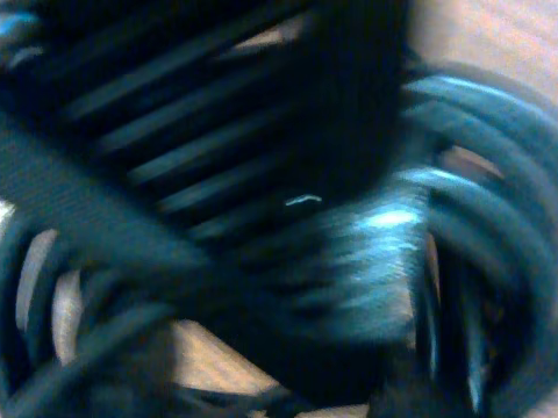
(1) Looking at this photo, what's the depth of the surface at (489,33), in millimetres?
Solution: 363 millimetres
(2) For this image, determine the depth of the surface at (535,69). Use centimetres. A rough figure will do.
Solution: 35 centimetres
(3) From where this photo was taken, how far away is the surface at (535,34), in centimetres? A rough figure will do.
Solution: 37 centimetres
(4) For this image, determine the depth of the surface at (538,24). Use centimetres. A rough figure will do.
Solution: 37 centimetres
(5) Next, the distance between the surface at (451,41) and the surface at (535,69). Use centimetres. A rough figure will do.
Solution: 8 centimetres
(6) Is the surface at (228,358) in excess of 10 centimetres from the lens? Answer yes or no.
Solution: Yes
